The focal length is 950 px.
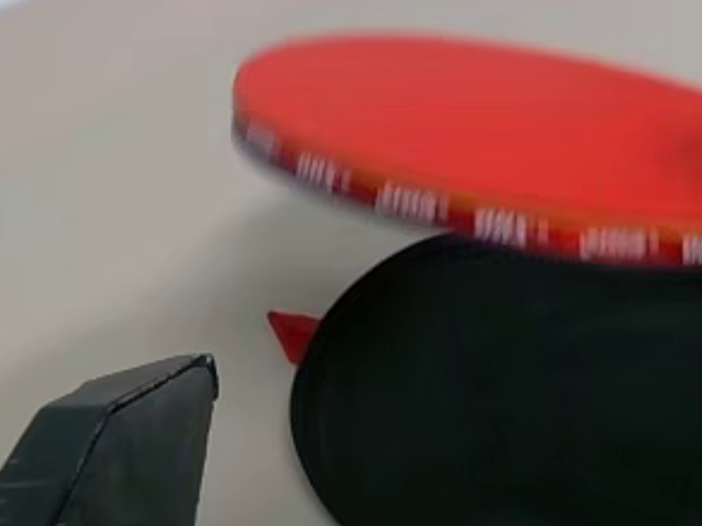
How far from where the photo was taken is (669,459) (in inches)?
10.67

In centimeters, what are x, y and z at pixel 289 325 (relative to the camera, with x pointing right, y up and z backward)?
(-2.1, -2.2, -33.8)

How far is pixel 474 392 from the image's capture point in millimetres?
304

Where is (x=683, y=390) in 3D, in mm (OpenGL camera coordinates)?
(105, -41, -291)

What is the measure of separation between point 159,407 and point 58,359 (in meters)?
0.267

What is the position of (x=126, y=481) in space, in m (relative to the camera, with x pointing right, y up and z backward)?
(-0.018, -0.018, -0.080)

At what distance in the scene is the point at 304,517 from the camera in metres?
0.273

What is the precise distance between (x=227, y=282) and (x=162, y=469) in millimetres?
277

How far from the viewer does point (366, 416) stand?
300 mm

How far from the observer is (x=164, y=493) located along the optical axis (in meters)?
0.088

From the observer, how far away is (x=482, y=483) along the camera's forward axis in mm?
274

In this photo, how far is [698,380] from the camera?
11.53 inches

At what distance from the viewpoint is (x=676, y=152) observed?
277 mm

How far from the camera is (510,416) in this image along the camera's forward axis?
0.294 metres

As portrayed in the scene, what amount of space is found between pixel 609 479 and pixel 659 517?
1.9 centimetres
